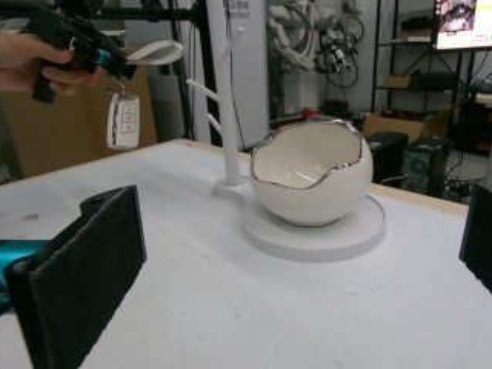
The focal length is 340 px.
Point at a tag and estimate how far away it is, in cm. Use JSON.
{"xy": [123, 103], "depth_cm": 39.3}
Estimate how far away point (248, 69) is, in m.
2.403
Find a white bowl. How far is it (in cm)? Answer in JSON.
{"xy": [312, 159], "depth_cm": 41.2}
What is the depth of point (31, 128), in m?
1.607
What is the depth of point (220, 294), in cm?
29.0
